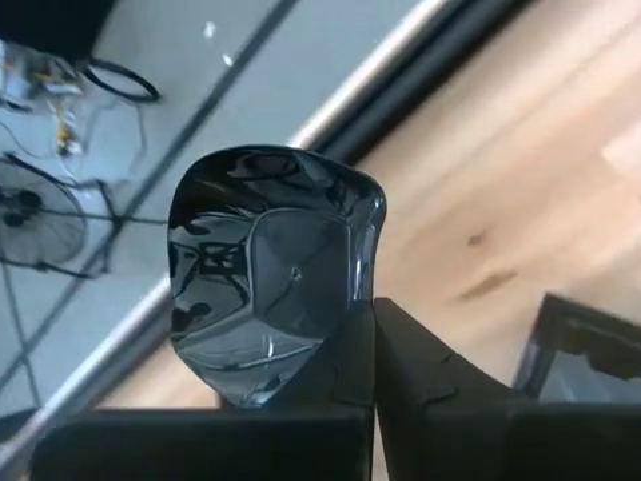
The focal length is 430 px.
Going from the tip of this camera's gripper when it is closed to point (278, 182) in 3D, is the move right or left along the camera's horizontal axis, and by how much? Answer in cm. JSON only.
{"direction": "left", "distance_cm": 2.5}

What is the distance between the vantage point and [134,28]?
1.923 m

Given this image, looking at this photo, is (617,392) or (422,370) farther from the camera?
(617,392)

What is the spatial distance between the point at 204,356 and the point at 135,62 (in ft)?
6.872

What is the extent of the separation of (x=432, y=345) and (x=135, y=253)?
1.987m

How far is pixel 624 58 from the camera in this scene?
151 millimetres

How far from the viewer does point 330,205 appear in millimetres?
123

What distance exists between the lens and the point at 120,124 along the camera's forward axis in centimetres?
197.8

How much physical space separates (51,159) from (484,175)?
8.780 ft

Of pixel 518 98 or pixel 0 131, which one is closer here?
pixel 518 98

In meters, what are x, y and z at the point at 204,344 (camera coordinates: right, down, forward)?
(-0.036, 0.032, 0.135)

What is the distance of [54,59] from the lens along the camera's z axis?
88.17 inches

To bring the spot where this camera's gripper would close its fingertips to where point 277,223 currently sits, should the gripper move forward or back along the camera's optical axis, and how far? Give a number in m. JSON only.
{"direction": "forward", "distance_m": 0.018}

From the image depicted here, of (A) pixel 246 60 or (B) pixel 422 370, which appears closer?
(B) pixel 422 370

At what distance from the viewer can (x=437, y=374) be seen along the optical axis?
0.221ft

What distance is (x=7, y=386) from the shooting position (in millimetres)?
2740

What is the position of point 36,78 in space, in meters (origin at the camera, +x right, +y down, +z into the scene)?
(-1.557, -0.891, 2.412)

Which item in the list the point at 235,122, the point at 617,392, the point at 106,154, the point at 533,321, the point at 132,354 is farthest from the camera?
the point at 106,154

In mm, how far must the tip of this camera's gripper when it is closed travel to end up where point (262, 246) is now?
40

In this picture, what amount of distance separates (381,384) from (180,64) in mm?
1868

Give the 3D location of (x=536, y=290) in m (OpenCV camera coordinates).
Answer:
(0.084, 0.020, 0.167)

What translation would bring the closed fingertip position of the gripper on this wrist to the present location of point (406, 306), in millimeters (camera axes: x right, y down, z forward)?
(27, 11, 91)

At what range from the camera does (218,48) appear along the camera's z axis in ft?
5.189

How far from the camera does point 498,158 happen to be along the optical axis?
0.579 feet

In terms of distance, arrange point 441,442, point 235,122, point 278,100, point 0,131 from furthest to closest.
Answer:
point 0,131 > point 235,122 > point 278,100 > point 441,442

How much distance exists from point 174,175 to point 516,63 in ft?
5.577

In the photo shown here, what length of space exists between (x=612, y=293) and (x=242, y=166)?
0.136 metres
